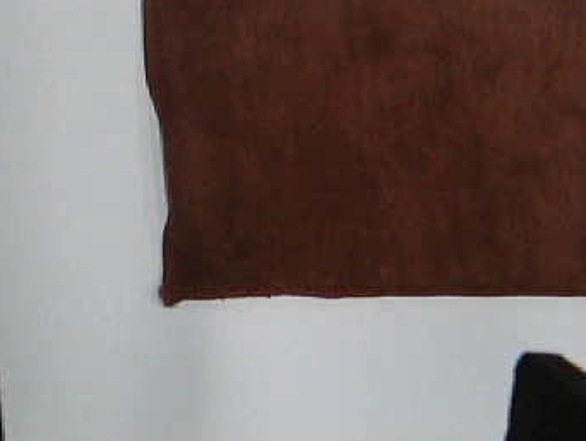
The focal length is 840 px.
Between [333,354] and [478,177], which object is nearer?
[333,354]

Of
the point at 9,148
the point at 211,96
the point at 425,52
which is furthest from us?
the point at 425,52

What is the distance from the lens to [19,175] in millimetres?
274

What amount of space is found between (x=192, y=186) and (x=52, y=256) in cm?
5.7

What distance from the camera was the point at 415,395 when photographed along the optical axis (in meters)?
0.337

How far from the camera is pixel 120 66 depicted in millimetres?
299

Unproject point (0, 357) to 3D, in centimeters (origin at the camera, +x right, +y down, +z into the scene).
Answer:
(-9.1, 4.2, 26.1)

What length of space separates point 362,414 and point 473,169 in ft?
0.393

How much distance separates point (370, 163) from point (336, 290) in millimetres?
56

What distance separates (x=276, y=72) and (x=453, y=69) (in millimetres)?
91

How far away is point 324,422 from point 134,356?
0.078 m

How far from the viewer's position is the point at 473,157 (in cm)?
37.4

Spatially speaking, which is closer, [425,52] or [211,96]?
[211,96]

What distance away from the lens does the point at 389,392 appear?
0.331 meters

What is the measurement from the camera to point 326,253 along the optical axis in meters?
0.326

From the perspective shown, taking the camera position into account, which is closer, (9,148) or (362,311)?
(9,148)

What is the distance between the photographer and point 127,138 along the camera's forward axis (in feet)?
0.969

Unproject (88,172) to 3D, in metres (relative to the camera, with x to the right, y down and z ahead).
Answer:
(-0.070, -0.016, 0.286)

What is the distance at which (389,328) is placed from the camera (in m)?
0.336

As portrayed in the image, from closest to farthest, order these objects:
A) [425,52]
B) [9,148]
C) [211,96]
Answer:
[9,148] → [211,96] → [425,52]

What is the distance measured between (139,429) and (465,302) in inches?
5.88

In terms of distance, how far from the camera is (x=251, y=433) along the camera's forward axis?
11.76 inches

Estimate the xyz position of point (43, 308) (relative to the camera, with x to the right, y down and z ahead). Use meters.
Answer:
(-0.080, 0.028, 0.270)
